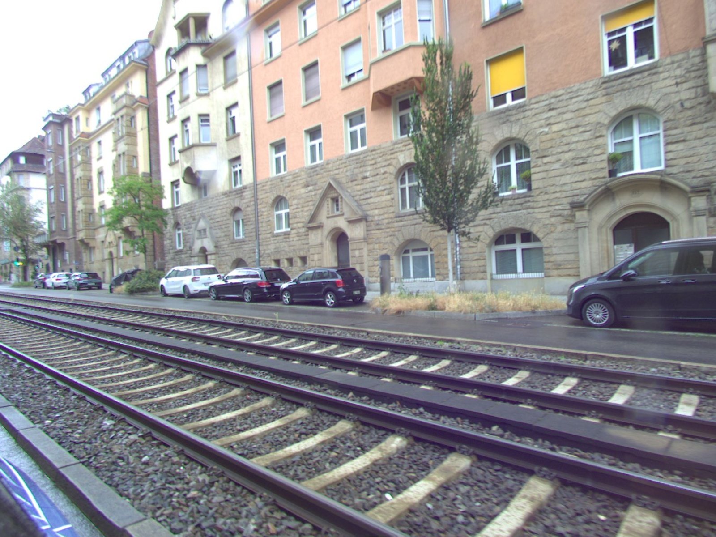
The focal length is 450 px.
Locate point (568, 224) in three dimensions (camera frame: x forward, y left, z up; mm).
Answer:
(14749, -7104, 1451)

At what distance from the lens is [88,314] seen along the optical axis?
18.0 m

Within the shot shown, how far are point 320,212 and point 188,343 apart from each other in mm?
14897

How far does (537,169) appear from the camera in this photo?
50.6 ft

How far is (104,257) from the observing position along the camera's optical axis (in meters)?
46.1

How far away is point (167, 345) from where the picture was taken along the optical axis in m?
9.06

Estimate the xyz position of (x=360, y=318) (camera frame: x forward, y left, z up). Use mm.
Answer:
(13540, -68, -1478)

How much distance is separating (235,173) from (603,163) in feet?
73.4

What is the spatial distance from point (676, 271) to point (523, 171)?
8494 mm

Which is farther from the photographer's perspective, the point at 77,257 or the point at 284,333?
the point at 77,257

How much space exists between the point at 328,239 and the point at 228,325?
456 inches

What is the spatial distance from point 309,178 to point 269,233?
4552mm

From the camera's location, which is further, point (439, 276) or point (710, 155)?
point (439, 276)

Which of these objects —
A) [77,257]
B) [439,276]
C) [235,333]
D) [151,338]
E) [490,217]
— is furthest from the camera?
[77,257]

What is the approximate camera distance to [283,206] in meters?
26.3

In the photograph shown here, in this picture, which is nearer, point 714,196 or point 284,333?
point 284,333

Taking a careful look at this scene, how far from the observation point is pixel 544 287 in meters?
15.6

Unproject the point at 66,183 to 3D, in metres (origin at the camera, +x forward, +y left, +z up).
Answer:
(53.64, 33.82, 9.65)

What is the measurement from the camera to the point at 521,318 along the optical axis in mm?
11934

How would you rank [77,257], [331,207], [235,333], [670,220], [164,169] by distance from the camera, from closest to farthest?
[235,333]
[670,220]
[331,207]
[164,169]
[77,257]

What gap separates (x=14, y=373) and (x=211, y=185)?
82.9 ft

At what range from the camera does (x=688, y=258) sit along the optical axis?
347 inches

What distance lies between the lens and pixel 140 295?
28.1 m
